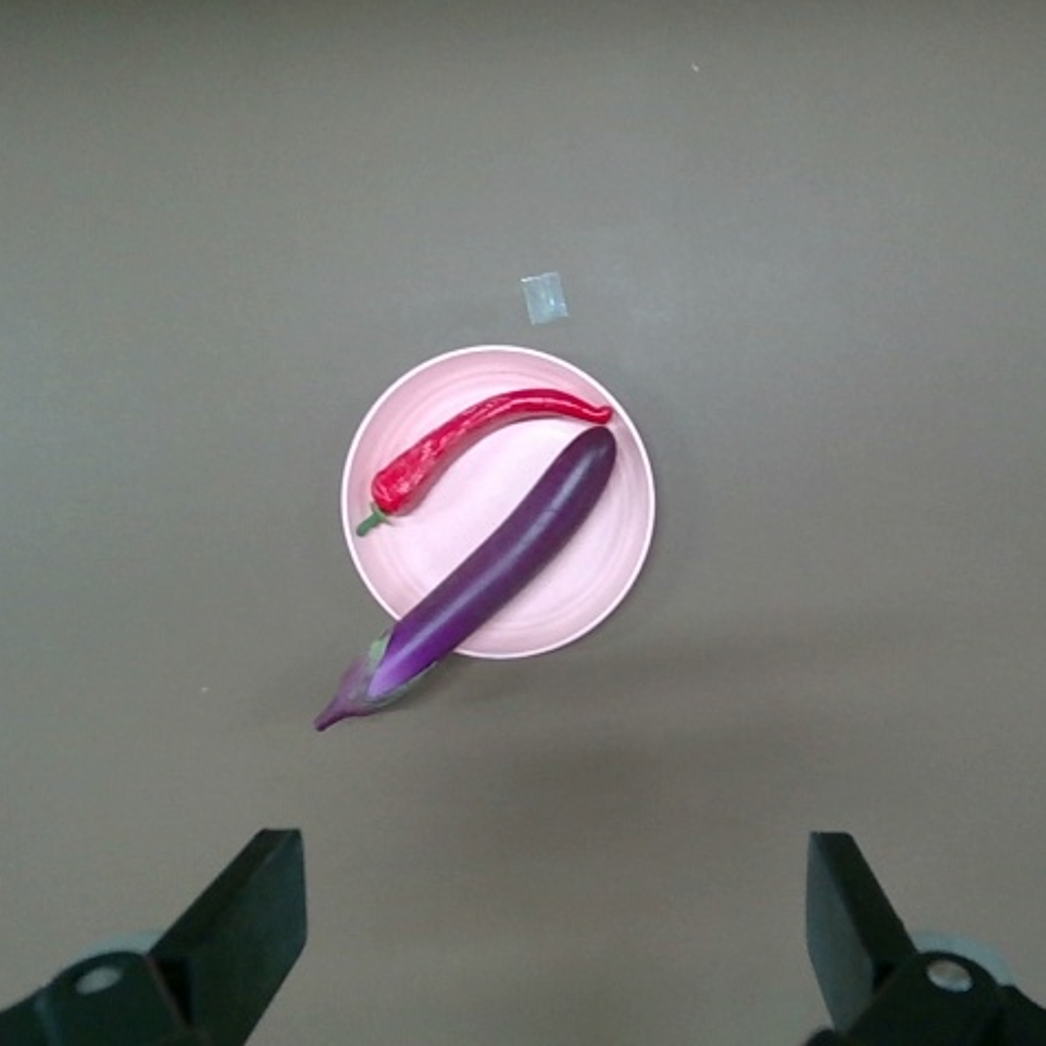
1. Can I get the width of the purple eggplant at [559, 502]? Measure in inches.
1.4 inches
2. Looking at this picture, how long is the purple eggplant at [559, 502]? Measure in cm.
23.3 centimeters
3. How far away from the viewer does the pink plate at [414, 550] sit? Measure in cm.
56.1 centimeters
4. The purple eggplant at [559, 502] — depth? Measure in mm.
526 millimeters
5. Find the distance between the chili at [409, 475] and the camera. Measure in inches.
21.2 inches
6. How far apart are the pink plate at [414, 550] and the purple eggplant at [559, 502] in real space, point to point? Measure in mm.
108 millimeters
